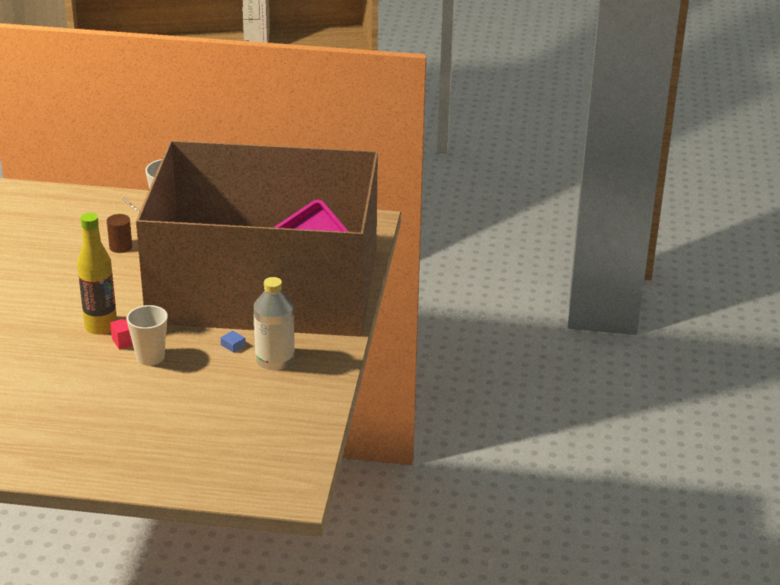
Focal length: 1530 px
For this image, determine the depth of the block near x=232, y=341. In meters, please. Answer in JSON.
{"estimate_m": 2.73}
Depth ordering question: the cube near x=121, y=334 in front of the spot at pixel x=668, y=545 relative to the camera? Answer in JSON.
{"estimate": true}
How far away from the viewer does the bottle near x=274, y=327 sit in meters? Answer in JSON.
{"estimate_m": 2.64}
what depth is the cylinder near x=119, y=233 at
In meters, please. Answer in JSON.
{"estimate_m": 2.97}
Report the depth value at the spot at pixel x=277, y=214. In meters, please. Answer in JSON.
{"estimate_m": 2.99}
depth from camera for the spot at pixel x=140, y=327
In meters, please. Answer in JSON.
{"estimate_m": 2.64}
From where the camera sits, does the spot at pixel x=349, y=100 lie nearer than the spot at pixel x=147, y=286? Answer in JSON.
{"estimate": false}
